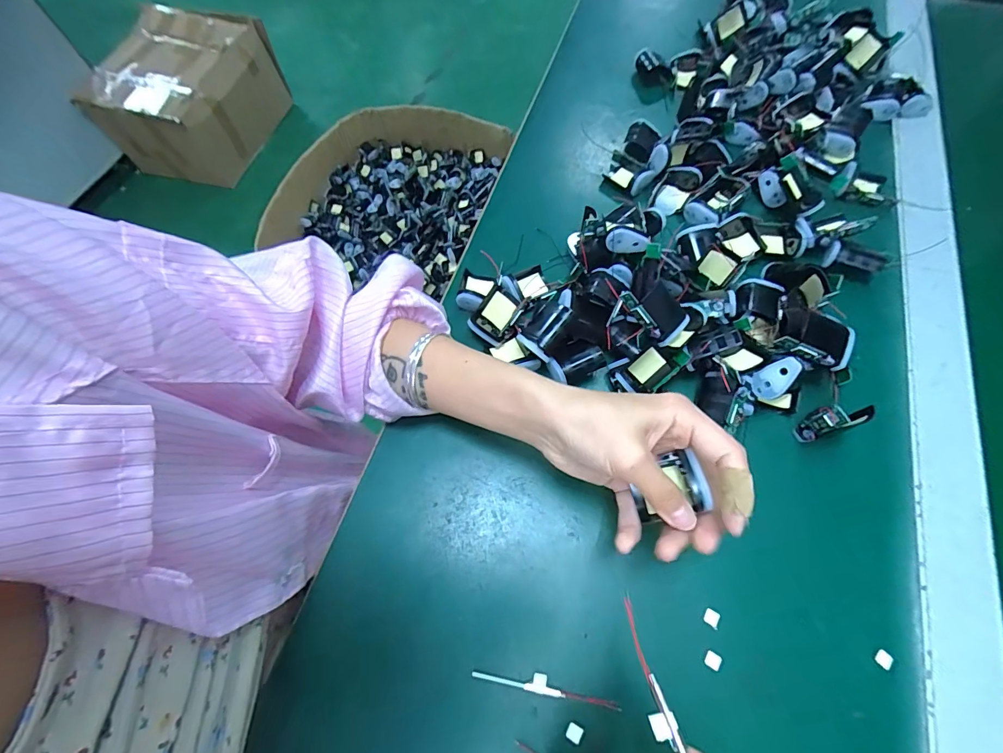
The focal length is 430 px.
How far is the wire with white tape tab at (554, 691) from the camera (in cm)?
27.3
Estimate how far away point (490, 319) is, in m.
0.36
